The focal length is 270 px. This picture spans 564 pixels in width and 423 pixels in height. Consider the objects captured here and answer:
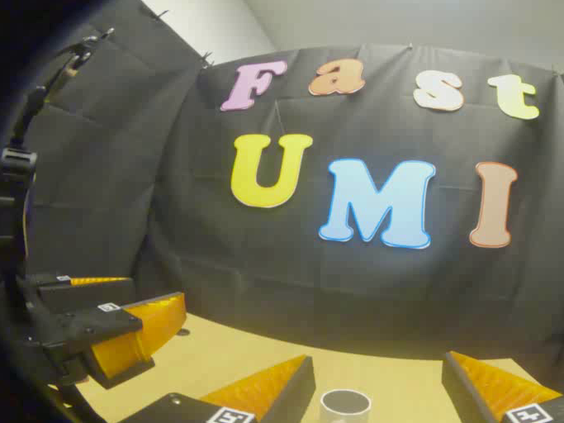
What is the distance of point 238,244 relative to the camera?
1.006m

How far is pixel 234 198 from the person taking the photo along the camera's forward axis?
1.051 meters

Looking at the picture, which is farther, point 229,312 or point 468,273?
point 229,312

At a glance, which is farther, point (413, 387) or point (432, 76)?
point (432, 76)

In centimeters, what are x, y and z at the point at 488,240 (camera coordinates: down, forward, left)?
(7.7, 60.9, -58.0)

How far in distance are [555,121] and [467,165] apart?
17.37 inches

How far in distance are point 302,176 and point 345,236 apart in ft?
0.928

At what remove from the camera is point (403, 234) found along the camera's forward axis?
73.3 centimetres

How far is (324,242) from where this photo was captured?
2.793 ft

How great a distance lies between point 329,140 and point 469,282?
700 mm

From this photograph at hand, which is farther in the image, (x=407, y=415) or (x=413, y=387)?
(x=413, y=387)

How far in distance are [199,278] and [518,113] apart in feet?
4.642

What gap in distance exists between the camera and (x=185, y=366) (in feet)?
1.580

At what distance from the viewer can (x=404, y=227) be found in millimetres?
736

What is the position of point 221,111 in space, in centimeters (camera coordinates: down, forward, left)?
(-53.3, 120.8, 31.9)

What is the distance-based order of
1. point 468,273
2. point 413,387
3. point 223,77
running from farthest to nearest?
point 223,77, point 468,273, point 413,387

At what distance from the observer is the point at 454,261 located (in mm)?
650

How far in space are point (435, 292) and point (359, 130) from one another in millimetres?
654

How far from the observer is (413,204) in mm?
737

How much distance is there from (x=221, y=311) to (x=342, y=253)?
1.819 ft

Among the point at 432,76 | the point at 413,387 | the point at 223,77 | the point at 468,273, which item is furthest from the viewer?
the point at 223,77

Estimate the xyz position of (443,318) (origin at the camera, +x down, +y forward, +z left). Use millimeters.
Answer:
(354, 636, -463)

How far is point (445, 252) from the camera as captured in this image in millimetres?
666
